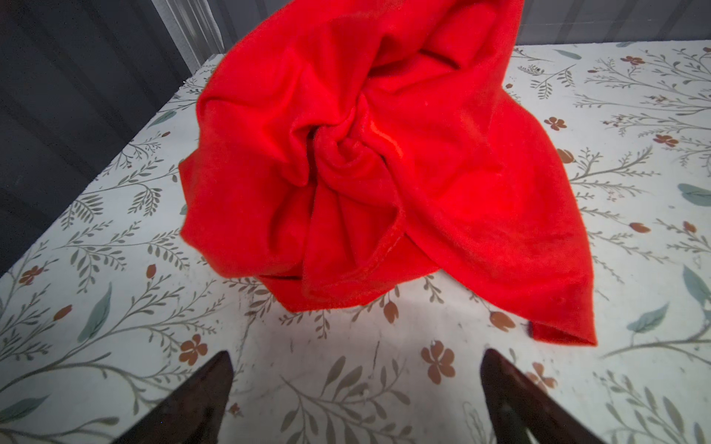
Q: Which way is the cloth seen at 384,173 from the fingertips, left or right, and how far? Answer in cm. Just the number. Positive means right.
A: +1.4
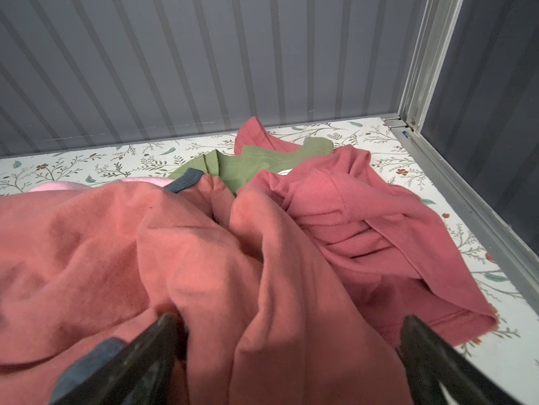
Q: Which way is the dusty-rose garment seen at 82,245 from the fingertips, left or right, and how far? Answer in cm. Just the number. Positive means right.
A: -13.3
